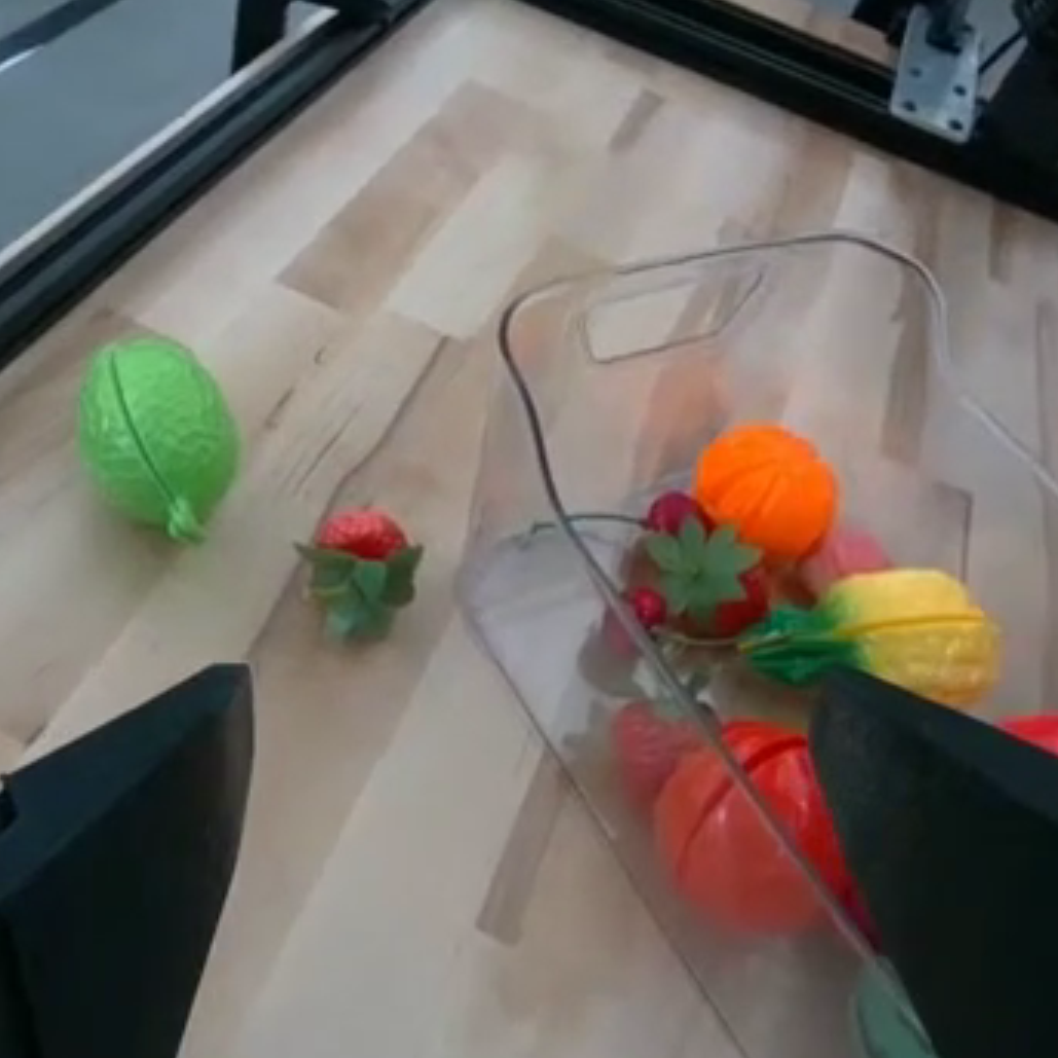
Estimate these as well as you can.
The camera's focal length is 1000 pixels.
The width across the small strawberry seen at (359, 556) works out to 35 mm.
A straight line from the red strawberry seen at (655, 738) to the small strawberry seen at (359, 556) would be 103 mm long.
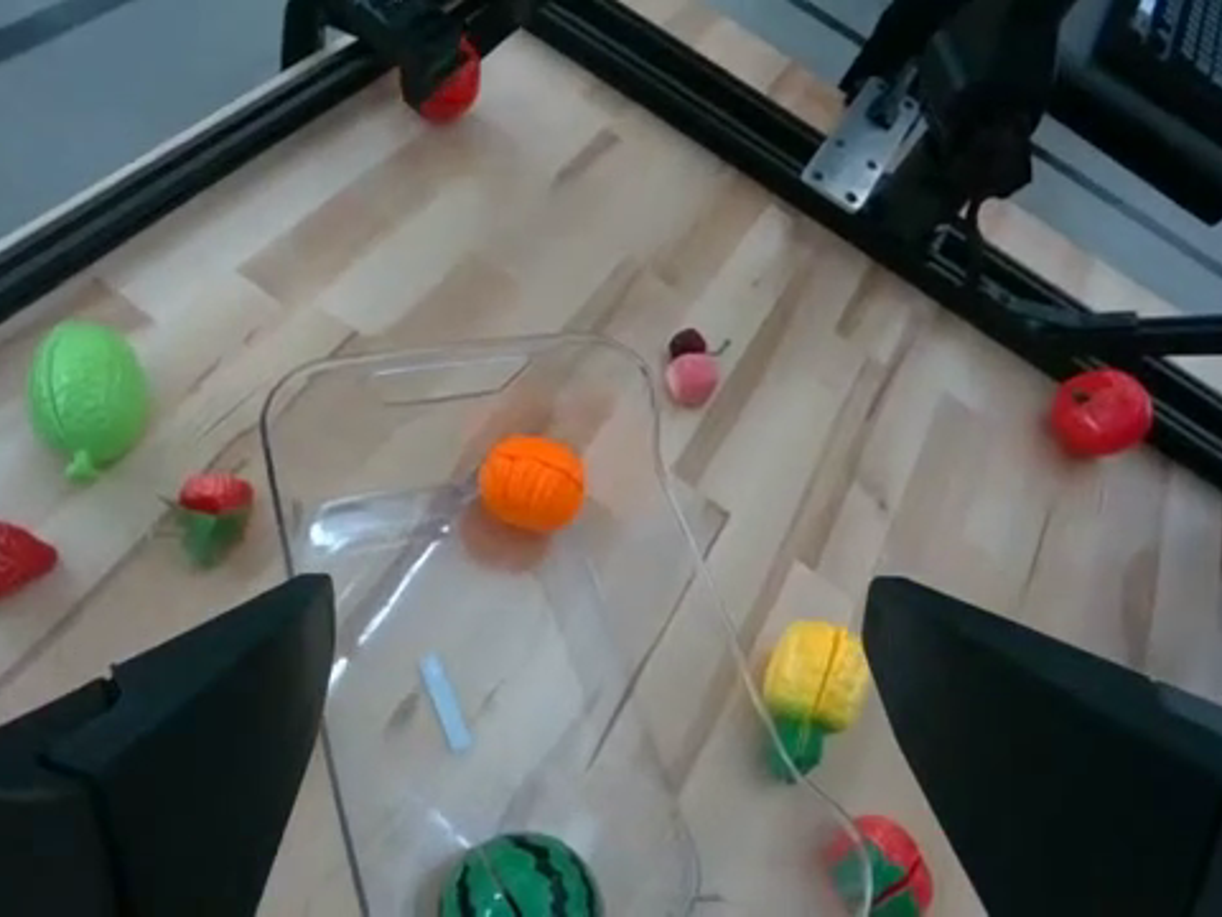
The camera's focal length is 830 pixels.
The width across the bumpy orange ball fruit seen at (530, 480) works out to 50 mm.
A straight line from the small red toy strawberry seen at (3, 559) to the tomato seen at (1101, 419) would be 642 mm long.
